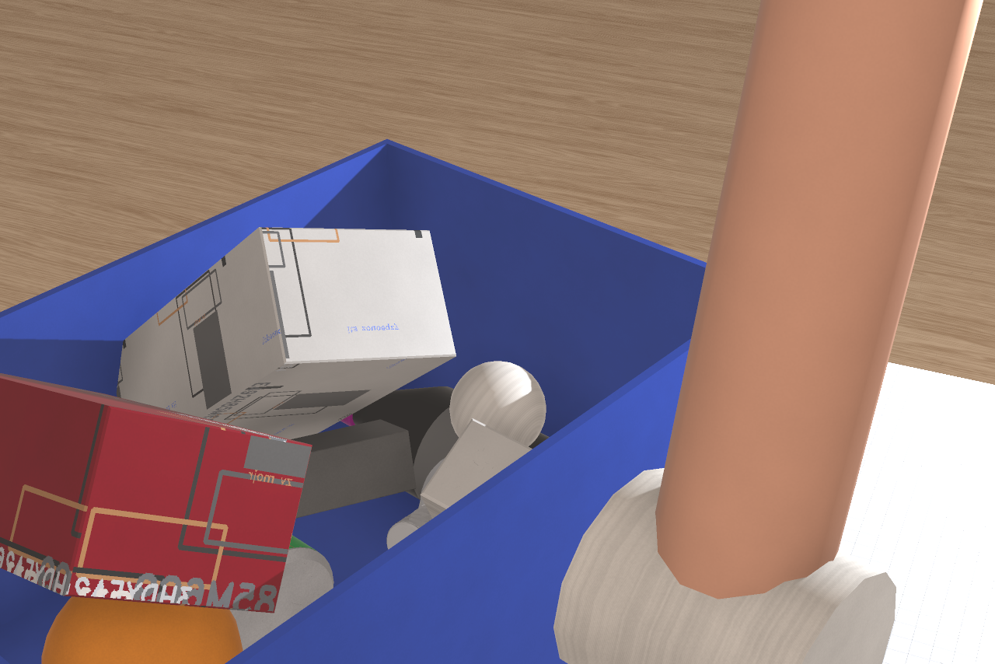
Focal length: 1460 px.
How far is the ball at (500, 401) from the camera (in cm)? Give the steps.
Physical size ≈ 4.5 cm
Edges: (451, 395), (545, 407)
Size in pixels = √((545 - 451)² + (407 - 395)²) = 95 px
Depth = focal length · physical size / size in pixels = 1460 · 4.5 / 95 = 69.2 cm
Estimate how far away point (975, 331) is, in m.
2.152
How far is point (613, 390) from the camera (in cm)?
78.7
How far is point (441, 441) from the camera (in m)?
0.775
